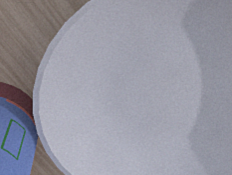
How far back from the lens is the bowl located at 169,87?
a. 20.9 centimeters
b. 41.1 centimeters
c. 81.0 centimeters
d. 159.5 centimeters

a. 20.9 centimeters

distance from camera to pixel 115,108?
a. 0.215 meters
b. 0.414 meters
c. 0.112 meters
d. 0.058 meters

a. 0.215 meters

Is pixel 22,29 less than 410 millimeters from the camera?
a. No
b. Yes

b. Yes

